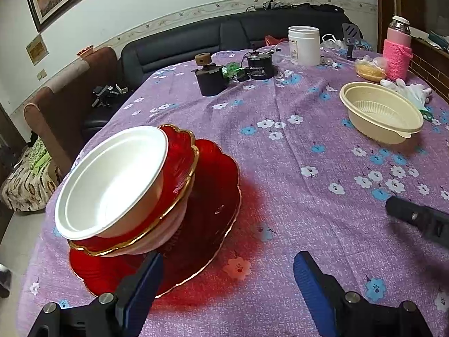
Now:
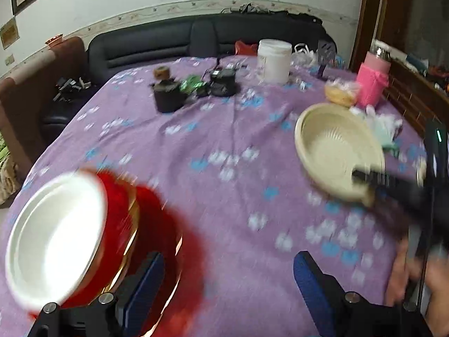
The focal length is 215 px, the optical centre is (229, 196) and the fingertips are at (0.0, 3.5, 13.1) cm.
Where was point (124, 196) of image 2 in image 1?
[184, 141]
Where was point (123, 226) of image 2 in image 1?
[181, 169]
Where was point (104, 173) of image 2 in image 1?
[165, 126]
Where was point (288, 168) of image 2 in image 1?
[331, 130]
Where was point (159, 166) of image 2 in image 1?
[210, 134]
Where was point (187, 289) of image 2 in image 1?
[243, 232]
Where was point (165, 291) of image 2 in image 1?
[220, 233]
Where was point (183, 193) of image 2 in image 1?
[236, 152]
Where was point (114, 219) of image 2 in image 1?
[173, 161]
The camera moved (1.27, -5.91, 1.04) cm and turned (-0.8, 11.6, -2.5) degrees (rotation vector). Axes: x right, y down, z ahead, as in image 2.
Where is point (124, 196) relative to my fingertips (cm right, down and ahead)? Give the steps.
Same point in image 1: (184, 141)
Lens distortion: large, but it mostly cancels out here
Corrected for the turn = (184, 141) rotated by (0.8, -11.6, 2.5) degrees = (138, 131)
Shift in y = 131 − 196 = -65 px
Pixels from centre = 131 − 196 = -65 px
Depth = (focal length × move down − pixels from centre × move ahead) / shift = (215 × (-5.91) − (-65) × 1.04) / (-65) = (-1270.65 − (-67.6)) / (-65) = -1203.05 / (-65) = 18.5 cm
Right of the camera ≈ -9.9 cm
Down from the camera ≈ 0.0 cm
From the fingertips = (right, down, depth) − fingertips = (-9.9, 0.0, 18.5) − (0.0, 3.5, 13.1) = (-9.9, -3.5, 5.4) cm
Between the fingers? no
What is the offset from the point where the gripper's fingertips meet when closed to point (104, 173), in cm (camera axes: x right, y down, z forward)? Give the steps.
Same point in image 1: (165, 126)
Lens distortion: large, but it mostly cancels out here
Corrected for the turn = (165, 126) rotated by (0.8, -11.6, 2.5) degrees = (117, 112)
Shift in y = 112 − 173 = -61 px
Pixels from centre = 112 − 196 = -84 px
Depth = (focal length × move down − pixels from centre × move ahead) / shift = (215 × (-5.91) − (-84) × 1.04) / (-61) = (-1270.65 − (-87.36)) / (-61) = -1183.29 / (-61) = 19.4 cm
Right of the camera ≈ -13.0 cm
Down from the camera ≈ -2.4 cm
From the fingertips = (right, down, depth) − fingertips = (-13.0, -2.4, 19.4) − (0.0, 3.5, 13.1) = (-13.0, -5.9, 6.3) cm
Between the fingers? no
